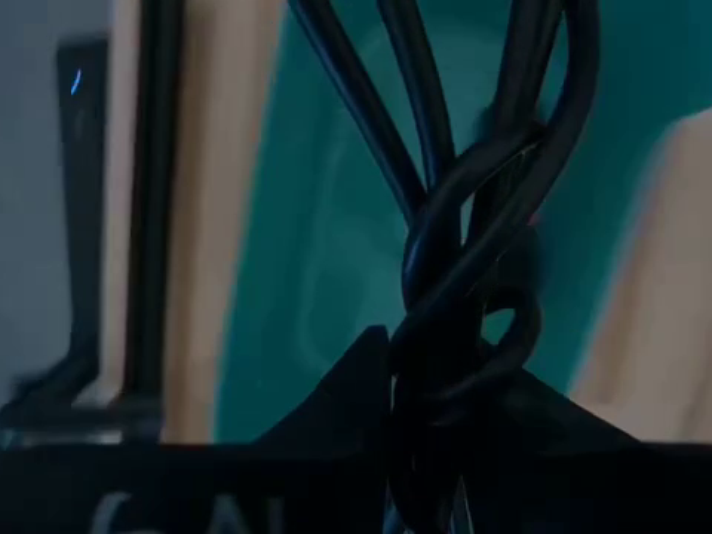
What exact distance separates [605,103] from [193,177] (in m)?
0.266

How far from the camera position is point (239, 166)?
0.306 m

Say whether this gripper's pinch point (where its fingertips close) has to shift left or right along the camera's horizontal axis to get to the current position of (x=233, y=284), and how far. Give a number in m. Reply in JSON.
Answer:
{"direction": "left", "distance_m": 0.095}

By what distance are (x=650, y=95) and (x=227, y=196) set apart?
0.278 m

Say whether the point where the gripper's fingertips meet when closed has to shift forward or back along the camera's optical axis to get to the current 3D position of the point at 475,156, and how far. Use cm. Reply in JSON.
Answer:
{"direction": "back", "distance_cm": 2.1}

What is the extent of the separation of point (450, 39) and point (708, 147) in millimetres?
188

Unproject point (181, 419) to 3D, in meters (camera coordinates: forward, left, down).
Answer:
(0.351, 0.125, 0.110)

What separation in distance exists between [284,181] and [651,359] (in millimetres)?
295

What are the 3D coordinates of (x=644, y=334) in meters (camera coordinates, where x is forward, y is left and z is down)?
(0.338, -0.212, 0.050)

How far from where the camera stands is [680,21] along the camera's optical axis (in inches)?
11.18

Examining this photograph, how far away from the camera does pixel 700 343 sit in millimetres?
340

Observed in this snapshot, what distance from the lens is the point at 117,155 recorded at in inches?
11.35

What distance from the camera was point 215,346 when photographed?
337 mm

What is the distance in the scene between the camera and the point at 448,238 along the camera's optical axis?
91 mm

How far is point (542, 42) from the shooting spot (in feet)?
0.274

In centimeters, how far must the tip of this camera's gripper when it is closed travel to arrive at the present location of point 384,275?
21.3

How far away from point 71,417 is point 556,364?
33.2 cm

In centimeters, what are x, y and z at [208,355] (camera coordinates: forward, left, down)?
(33.9, 10.2, 6.1)

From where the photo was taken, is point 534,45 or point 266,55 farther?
point 266,55

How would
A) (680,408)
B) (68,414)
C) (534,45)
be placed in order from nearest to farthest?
1. (534,45)
2. (68,414)
3. (680,408)

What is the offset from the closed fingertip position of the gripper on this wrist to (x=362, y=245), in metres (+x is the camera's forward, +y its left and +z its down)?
(0.206, 0.012, -0.034)

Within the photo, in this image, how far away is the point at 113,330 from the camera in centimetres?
31.8

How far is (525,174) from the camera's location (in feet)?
0.276

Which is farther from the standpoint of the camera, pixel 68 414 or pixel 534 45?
pixel 68 414

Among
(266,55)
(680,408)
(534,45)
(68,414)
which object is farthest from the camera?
(680,408)

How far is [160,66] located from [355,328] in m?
0.199

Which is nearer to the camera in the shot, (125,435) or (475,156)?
(475,156)
